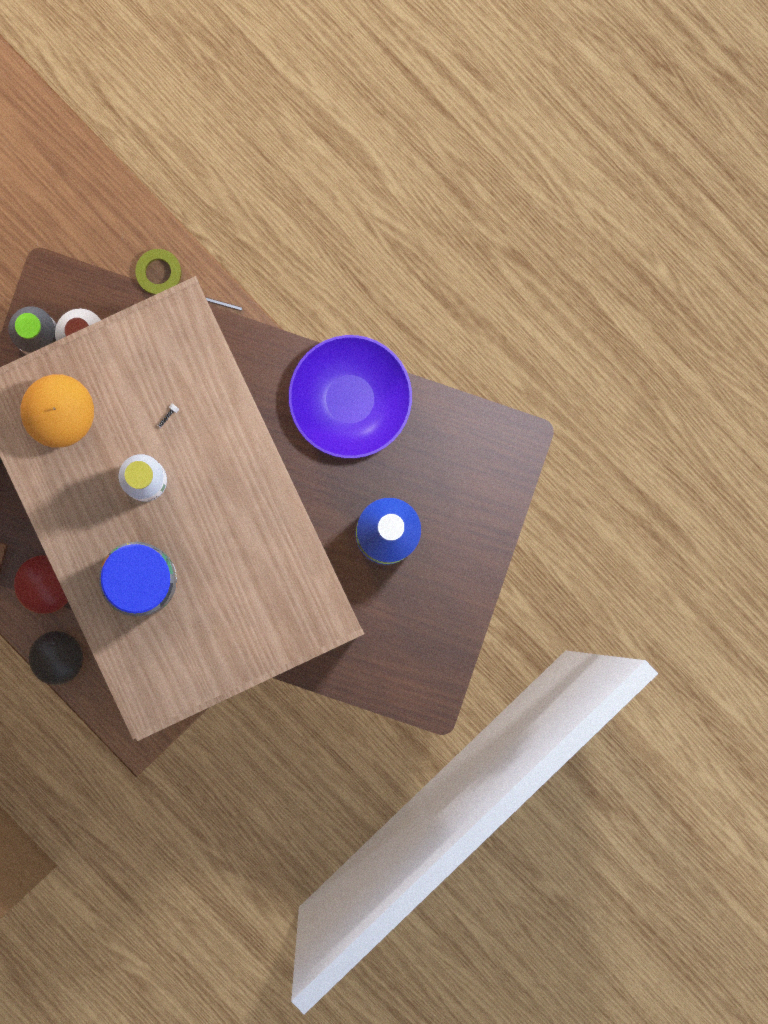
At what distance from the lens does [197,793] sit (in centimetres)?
483.8

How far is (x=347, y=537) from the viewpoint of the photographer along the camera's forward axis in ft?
13.61

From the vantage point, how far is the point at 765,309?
487.6 cm

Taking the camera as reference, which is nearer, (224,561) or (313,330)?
(224,561)

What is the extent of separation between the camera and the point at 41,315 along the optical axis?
402.5 centimetres

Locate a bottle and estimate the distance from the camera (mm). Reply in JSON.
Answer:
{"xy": [31, 329], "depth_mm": 3991}

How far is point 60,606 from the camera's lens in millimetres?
4094

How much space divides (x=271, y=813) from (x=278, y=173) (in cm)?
92.9

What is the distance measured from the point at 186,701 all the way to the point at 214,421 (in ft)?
1.03

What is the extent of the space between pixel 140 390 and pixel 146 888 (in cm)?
130.0

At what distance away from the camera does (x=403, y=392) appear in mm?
4125

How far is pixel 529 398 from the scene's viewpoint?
4.87 metres

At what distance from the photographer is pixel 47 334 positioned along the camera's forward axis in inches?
158.61

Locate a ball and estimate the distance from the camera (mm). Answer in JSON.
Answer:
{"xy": [56, 658], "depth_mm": 4073}

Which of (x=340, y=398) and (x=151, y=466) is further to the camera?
(x=340, y=398)

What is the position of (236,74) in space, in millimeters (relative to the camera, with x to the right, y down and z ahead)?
(-215, -637, 4873)

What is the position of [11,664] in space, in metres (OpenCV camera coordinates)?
(-0.539, 0.220, 4.839)

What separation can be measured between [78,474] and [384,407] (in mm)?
552

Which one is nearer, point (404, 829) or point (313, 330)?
point (404, 829)
